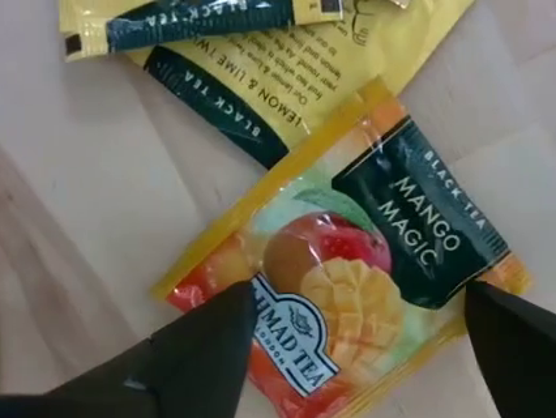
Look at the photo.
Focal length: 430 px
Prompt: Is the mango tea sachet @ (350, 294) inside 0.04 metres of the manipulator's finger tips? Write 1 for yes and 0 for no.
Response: 1

